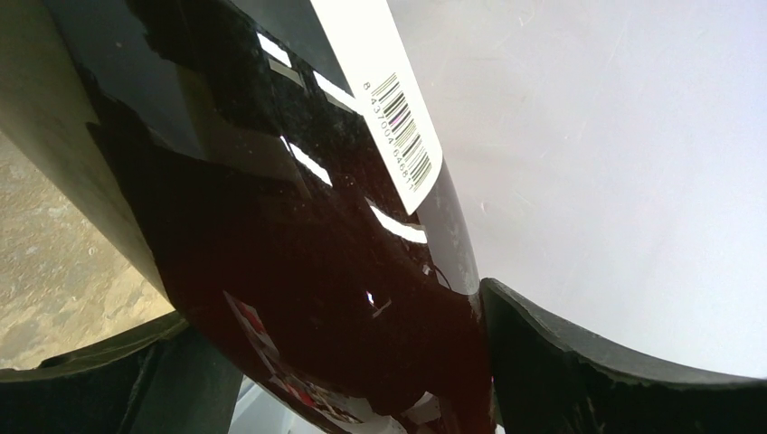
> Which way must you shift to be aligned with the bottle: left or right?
Left.
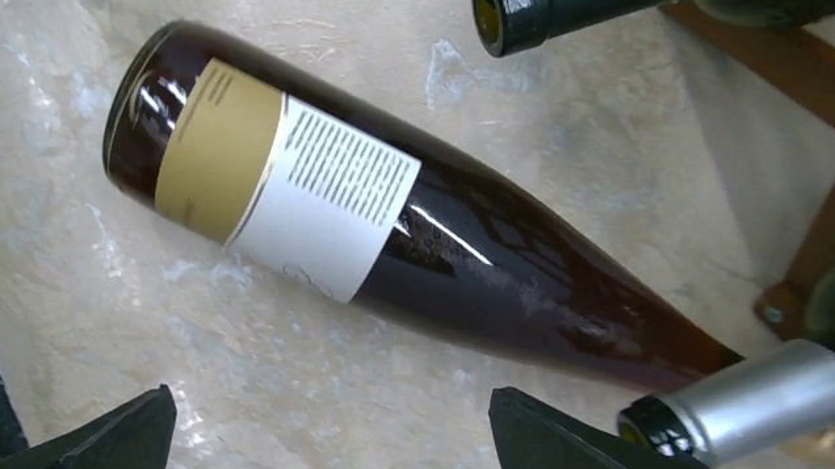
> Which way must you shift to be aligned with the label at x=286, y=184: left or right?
Left.
